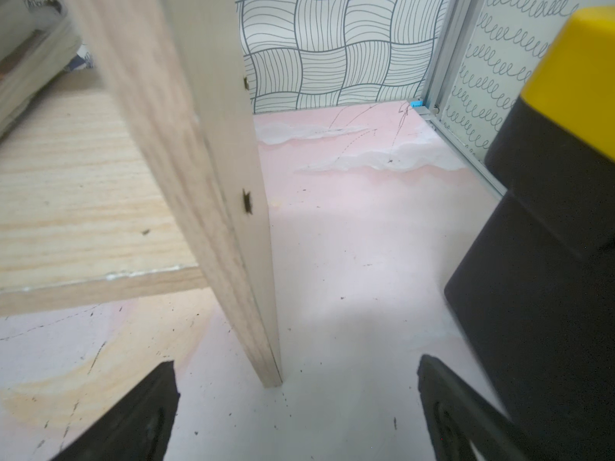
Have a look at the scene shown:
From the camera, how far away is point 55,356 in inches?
6.46

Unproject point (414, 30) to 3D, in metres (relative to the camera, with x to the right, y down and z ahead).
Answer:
(0.153, -0.269, 0.375)

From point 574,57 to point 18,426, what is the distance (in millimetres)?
303

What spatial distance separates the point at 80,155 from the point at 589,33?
7.26 inches

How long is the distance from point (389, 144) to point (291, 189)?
0.15 metres

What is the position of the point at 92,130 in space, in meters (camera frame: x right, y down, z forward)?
(-0.097, -0.042, 0.111)

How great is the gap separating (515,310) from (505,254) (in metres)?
0.03

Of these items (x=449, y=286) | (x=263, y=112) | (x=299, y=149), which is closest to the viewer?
(x=449, y=286)

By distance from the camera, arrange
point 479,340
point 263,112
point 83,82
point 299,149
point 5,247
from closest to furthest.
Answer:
point 5,247
point 83,82
point 479,340
point 299,149
point 263,112

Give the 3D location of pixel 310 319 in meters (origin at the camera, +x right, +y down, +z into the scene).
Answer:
(0.002, 0.059, 0.186)

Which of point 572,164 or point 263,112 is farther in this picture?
point 263,112

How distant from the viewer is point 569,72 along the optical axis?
0.298ft

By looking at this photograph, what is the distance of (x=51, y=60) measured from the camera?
0.13 meters

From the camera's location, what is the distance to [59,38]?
14.1 centimetres

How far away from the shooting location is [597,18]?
8.6 centimetres

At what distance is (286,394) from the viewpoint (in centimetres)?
15.6

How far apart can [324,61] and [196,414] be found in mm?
415

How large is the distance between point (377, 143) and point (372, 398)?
0.878ft

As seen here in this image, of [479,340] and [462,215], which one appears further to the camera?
[462,215]

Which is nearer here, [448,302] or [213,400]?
[213,400]

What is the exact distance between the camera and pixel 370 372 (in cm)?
16.5

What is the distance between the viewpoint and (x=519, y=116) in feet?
0.36

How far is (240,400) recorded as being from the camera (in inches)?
6.03
